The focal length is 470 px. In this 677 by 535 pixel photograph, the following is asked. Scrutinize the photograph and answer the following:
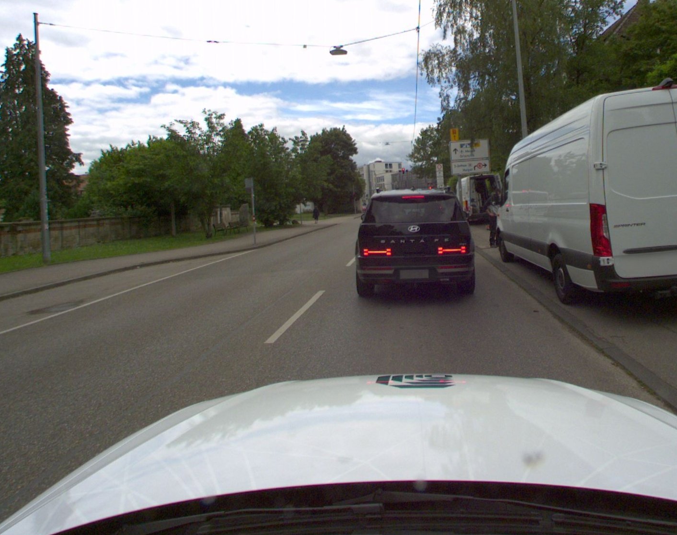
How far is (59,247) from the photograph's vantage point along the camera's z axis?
75.0 ft

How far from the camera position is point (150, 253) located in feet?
62.8

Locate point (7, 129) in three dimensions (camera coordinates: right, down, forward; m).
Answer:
(-31.71, -13.65, 49.47)

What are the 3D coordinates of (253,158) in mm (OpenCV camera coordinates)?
(-5991, -7931, 34639)

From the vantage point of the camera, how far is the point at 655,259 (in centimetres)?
462

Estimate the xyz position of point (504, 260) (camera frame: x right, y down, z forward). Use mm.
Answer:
(3858, -145, 10404)

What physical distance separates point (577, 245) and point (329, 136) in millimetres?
57018

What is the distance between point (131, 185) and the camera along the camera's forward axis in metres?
27.4

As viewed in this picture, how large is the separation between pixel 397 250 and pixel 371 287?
106cm

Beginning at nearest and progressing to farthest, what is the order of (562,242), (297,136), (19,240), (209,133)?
(562,242)
(19,240)
(209,133)
(297,136)

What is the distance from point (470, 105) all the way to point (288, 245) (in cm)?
1099

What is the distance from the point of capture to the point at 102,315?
27.2 feet

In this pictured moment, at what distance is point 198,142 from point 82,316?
1605 cm

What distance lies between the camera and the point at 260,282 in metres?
9.84

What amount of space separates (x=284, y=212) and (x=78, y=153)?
3022 centimetres

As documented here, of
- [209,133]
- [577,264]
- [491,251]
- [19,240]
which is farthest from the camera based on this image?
[209,133]

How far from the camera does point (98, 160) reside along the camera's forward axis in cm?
3347

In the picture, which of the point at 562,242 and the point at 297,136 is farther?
the point at 297,136

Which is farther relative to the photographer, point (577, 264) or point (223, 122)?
point (223, 122)

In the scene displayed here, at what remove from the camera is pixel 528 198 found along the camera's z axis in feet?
24.3

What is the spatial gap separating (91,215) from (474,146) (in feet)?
72.0

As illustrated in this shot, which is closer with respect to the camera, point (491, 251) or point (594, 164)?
point (594, 164)

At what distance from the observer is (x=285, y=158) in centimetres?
3395
